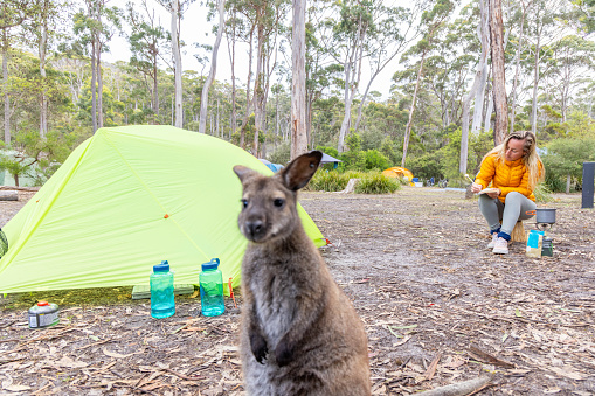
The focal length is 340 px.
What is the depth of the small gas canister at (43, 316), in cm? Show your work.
Edge pixels: (27, 314), (58, 314)
Actual size: about 23.9 cm
Apparent size = 58 - 27 = 31 px
Depth = focal length * actual size / apparent size = 340 * 23.9 / 31 = 262.1 cm
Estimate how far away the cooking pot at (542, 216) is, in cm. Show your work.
Edge pixels: (526, 215), (555, 215)
Actual size: about 38.6 cm
Apparent size = 555 - 526 = 29 px
Depth = focal length * actual size / apparent size = 340 * 38.6 / 29 = 452.6 cm
